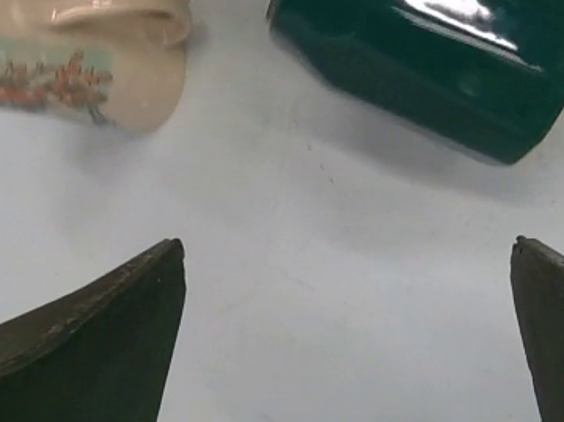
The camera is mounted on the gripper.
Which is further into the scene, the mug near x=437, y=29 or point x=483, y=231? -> Point x=483, y=231 is more distant.
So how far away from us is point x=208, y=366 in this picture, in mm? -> Maybe 433 mm.
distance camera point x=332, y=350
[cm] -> The depth is 36.0 cm.
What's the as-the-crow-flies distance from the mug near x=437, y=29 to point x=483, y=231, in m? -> ~0.124 m
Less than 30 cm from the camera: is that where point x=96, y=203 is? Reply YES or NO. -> NO
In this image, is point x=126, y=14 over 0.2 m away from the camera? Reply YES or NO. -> YES
